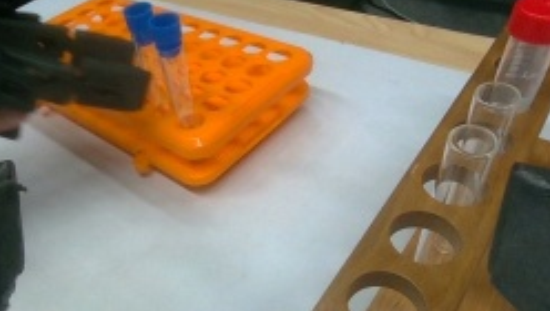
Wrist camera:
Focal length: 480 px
[request] Quick one: depth of the spot at pixel (18,152) (cm)? Reply in plain English.
[reply] Its depth is about 35.0 cm.
[request] Of the spot at pixel (469,156) and the spot at pixel (378,132), which lies nearer to the camera? Reply in plain English.
[reply] The spot at pixel (469,156) is in front.
[request] How much distance lies between the spot at pixel (109,292) and the spot at pixel (249,232), point to point (cm)? Reply in plain English.
[reply] The distance is about 8.5 cm.
[request] Compare the spot at pixel (446,225) with the spot at pixel (249,232): which one is closer to the camera? Reply in plain English.
[reply] The spot at pixel (446,225) is nearer the lens.
